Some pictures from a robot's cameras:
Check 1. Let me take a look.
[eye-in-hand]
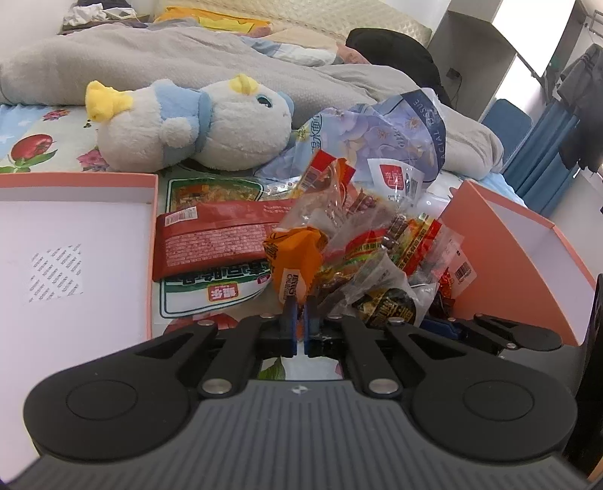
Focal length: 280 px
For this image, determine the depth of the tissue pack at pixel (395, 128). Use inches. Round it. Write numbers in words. Twelve inches
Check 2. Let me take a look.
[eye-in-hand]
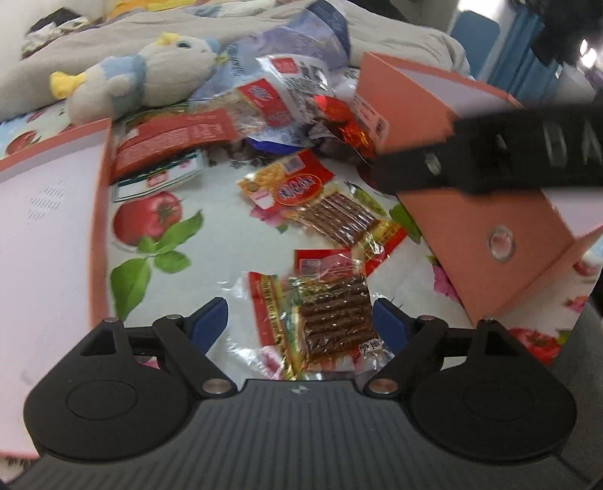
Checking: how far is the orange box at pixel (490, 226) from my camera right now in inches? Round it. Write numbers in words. Seven inches
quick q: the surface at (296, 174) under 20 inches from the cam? Yes
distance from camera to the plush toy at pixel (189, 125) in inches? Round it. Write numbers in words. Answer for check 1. Nine inches
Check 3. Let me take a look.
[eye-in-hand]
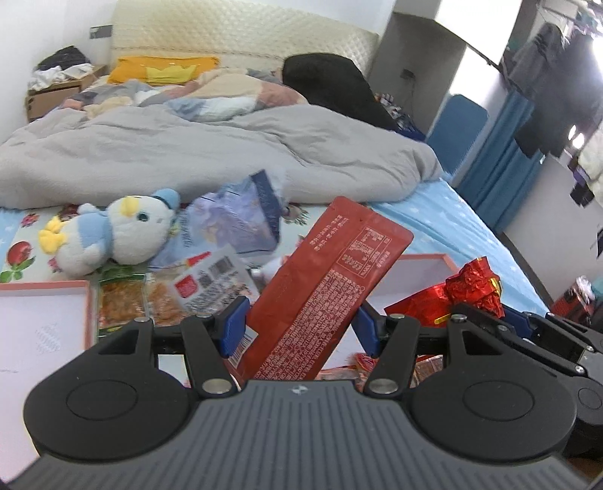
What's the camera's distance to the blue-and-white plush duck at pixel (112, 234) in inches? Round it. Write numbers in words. Fifteen inches
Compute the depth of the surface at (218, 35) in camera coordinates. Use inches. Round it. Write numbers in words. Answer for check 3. Fifty-four inches
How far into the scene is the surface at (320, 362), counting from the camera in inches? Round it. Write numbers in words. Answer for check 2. Seven inches
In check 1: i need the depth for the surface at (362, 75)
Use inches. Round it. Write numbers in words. Twenty-eight inches
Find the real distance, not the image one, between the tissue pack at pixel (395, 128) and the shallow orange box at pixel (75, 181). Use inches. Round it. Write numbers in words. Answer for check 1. Fourteen inches
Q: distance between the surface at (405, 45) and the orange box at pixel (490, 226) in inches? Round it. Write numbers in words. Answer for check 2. Twenty-eight inches
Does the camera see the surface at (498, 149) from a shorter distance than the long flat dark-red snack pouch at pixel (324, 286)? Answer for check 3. No
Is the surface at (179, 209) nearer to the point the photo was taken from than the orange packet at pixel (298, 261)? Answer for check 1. No
